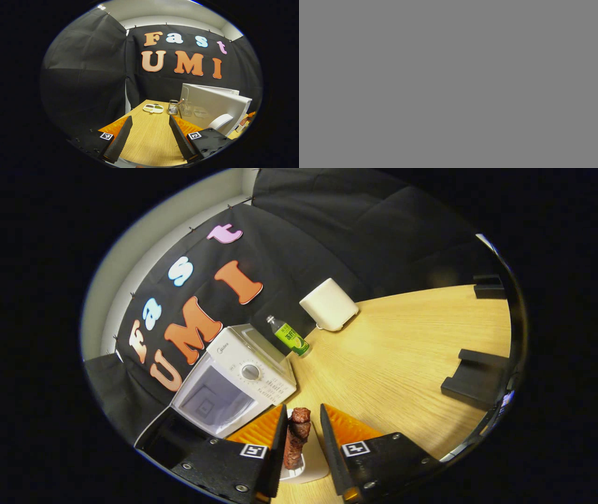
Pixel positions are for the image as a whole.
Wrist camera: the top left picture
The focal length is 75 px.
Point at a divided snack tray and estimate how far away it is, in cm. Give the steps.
Pixel: (153, 108)
Edge pixels: (143, 107), (164, 109)
Apparent size = sqrt((164 - 143)^2 + (109 - 107)^2) = 21 px
True size ≈ 16.8 cm
Depth = focal length * true size / apparent size = 75 * 16.8 / 21 = 60.0 cm
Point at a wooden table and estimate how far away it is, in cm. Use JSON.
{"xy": [149, 130], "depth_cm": 28.9}
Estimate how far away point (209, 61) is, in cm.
67.1
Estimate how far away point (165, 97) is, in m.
0.917
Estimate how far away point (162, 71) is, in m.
0.883
